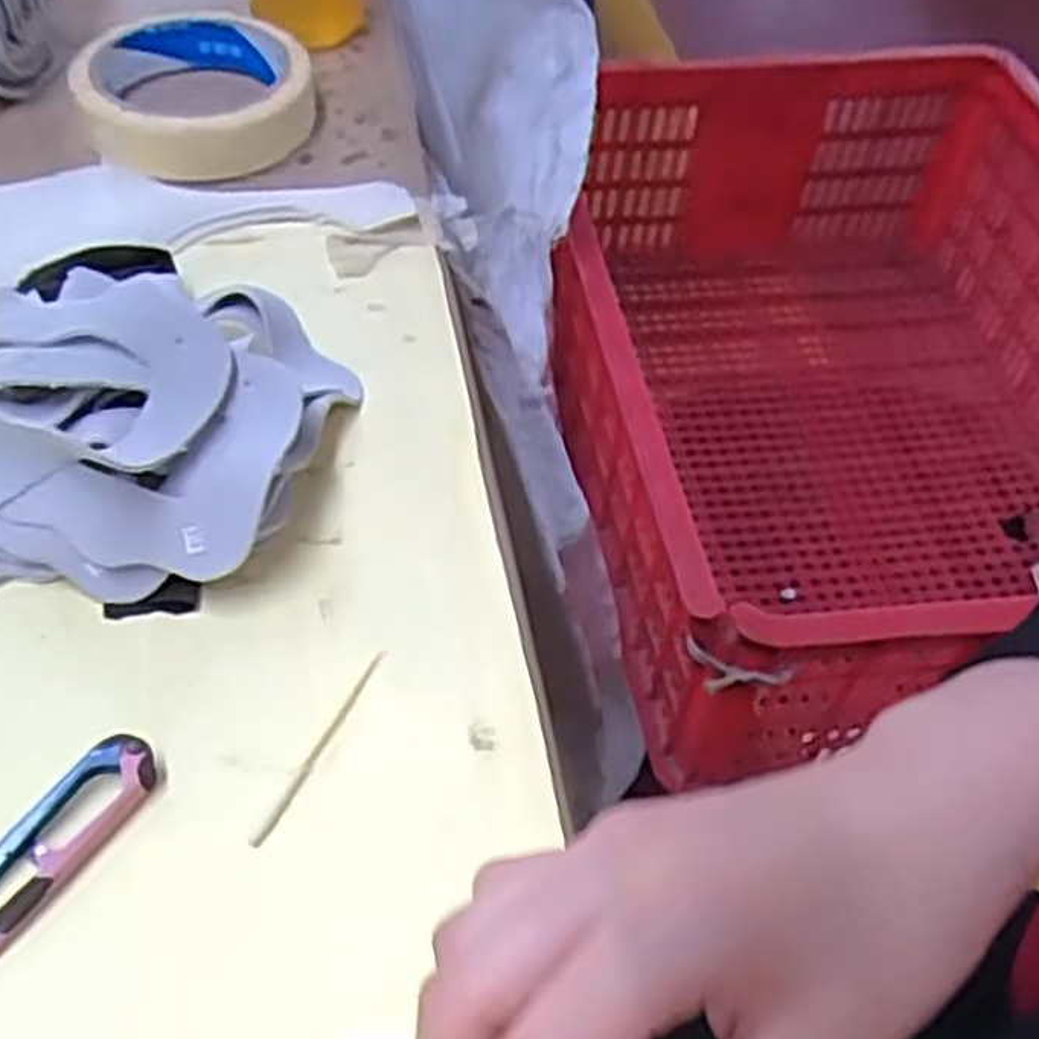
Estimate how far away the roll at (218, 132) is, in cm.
49.3
